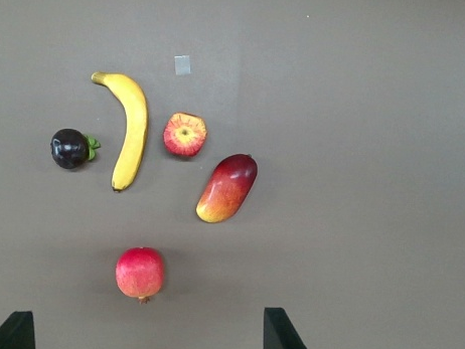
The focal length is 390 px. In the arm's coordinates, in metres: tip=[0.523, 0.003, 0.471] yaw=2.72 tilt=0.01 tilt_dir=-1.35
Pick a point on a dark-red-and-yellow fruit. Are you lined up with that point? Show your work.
Dark-red-and-yellow fruit: at (231, 179)
Where the gripper would land: (173, 186)
Error right in the image ≈ 0.090 m
Error up in the image ≈ 0.015 m
Image right, in the arm's axes = (cos(yaw), sin(yaw)) = (cos(2.72), sin(2.72)) = (-0.912, 0.409)
Image up, in the arm's axes = (-sin(yaw), cos(yaw)) = (-0.409, -0.912)
Move = error right × image right + error up × image up = 0.090 × (-0.912, 0.409) + 0.015 × (-0.409, -0.912) = (-0.088, 0.023) m
Target = tip + move = (0.523, 0.003) + (-0.088, 0.023) = (0.435, 0.026) m
Length of the move = √((-0.088)² + 0.023²) = 0.091 m
Lined up (within 0.02 m)? 0.091 ≥ 0.02, so no
